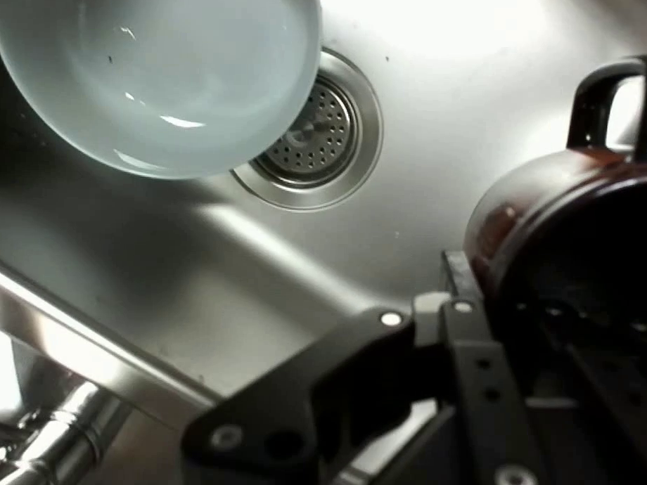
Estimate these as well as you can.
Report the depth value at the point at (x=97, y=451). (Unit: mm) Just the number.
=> 292
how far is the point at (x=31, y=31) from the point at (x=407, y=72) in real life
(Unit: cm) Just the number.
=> 23.8
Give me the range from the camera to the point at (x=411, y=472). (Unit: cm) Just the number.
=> 8.1
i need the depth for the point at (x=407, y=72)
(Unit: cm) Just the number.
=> 35.9
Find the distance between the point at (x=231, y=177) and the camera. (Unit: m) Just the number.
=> 0.393
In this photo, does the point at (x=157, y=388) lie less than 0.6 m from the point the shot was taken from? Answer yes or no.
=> Yes
